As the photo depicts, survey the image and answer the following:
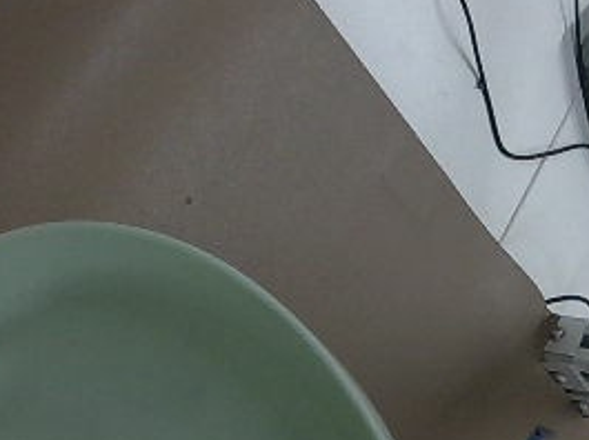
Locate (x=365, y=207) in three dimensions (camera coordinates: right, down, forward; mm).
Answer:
(35, -6, 507)

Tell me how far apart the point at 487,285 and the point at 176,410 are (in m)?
0.360

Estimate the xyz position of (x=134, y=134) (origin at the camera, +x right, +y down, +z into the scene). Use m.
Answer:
(-0.063, -0.034, 0.420)

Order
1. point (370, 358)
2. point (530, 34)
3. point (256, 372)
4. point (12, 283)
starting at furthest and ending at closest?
point (530, 34), point (370, 358), point (12, 283), point (256, 372)

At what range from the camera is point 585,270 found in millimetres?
811

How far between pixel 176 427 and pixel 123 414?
0.049 ft

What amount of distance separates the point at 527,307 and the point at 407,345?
0.101 m

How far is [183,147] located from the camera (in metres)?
0.435

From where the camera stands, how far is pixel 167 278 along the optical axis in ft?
0.746

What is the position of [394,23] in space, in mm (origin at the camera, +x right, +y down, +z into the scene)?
(64, -127, 657)

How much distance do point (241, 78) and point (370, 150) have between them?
0.085m

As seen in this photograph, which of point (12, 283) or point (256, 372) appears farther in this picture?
point (12, 283)

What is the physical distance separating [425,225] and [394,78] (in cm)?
15.7

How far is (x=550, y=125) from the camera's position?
0.772m

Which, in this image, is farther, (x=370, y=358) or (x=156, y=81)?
(x=370, y=358)

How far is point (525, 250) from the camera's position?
2.489 ft

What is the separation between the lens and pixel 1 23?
383mm

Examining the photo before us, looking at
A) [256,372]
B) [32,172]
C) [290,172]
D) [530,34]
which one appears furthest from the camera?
[530,34]

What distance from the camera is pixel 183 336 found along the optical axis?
0.232m

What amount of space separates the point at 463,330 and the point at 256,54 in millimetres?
199

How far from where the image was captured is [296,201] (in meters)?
0.478

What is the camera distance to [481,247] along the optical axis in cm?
56.5
